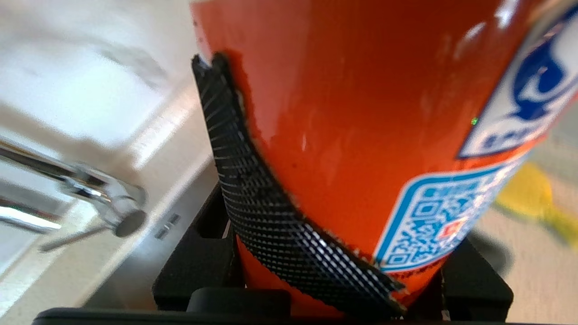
- the orange bottle seen at <361, 112> distance from viewpoint: 4.7 cm
- point <518, 183> depth (from camera): 33.4 cm
- depth to point <132, 38>: 38.2 cm
- sensor-to-point <118, 135> distance: 42.8 cm
- point <573, 245> distance from viewpoint: 30.8 cm
- line length the orange bottle seen at <361, 112> to point <496, 297>: 6.5 cm
- camera-to-point <417, 262> distance: 6.7 cm
